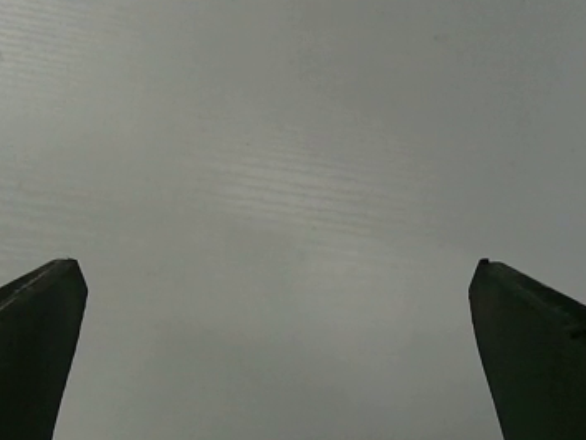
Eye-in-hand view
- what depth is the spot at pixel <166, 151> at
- 25.6 centimeters
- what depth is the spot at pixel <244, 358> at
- 26.5 centimeters
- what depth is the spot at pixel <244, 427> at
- 26.7 centimeters
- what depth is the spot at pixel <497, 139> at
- 28.2 centimeters
